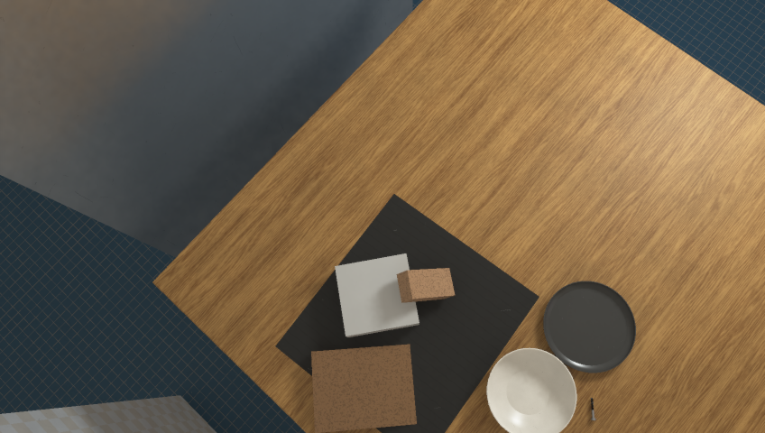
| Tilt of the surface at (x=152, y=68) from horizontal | 90° |
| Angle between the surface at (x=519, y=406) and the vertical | 89° |
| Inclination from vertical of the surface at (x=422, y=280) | 53° |
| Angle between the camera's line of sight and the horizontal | 75° |
